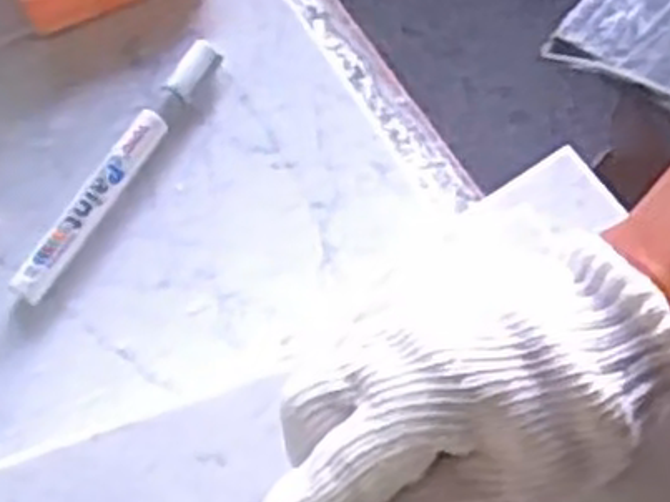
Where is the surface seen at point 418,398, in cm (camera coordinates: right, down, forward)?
(2.4, 4.2, 33.6)

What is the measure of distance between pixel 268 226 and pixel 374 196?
0.050 m

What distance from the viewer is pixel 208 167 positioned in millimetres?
522

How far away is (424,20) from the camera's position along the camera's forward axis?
1.473 metres

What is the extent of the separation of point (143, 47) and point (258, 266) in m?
0.127

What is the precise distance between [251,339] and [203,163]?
0.087 m

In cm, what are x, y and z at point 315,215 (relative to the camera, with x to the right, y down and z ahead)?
(-0.9, -1.6, 51.3)

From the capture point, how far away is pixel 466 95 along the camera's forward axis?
143.1cm

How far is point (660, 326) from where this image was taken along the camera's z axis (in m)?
0.352

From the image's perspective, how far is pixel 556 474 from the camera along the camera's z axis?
34.9 cm

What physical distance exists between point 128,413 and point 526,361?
0.679 feet

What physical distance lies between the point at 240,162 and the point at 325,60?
6.7cm

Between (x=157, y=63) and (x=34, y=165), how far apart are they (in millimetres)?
76

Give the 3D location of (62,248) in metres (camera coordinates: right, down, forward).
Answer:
(-0.119, -0.001, 0.493)

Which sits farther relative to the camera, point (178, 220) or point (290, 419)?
point (178, 220)

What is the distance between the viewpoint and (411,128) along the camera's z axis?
1.772 feet

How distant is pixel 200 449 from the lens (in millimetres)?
398

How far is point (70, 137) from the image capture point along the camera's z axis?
53.2 cm

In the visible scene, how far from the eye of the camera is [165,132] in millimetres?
521
